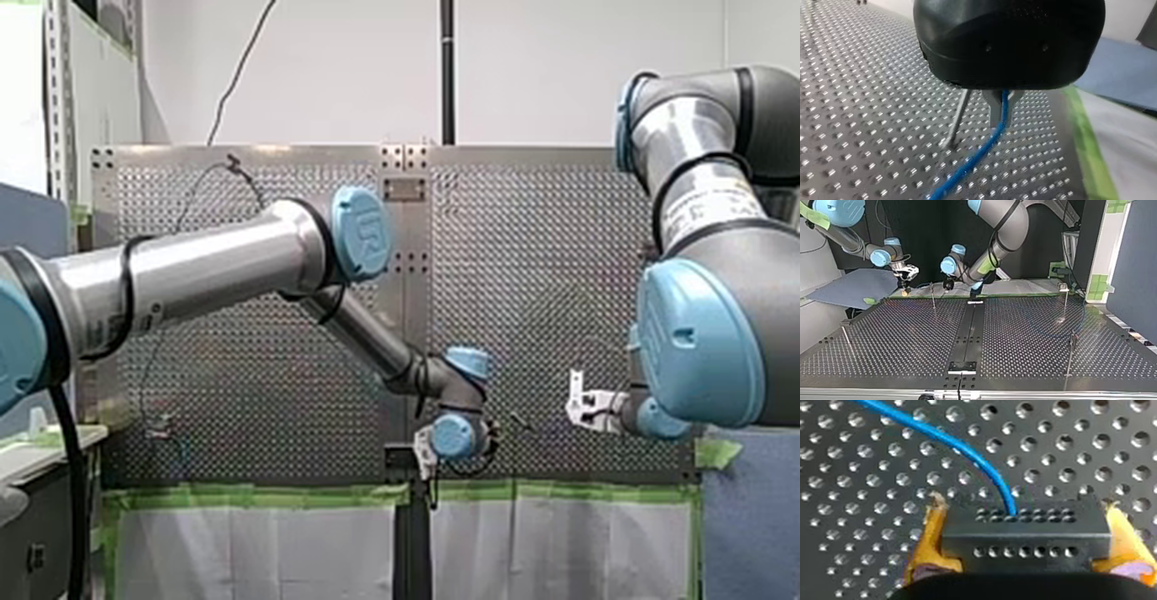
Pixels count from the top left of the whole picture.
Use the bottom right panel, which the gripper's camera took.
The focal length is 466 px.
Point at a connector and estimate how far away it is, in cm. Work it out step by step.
Pixel: (1029, 544)
Edges: (942, 534), (1109, 534)
Size in pixels = 1109 − 942 = 167 px
True size ≈ 4.0 cm
Depth = focal length × true size ÷ size in pixels = 466 × 4.0 ÷ 167 = 11.2 cm
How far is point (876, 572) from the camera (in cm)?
32.4
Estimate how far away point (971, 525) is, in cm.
11.6
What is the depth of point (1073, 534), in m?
0.112
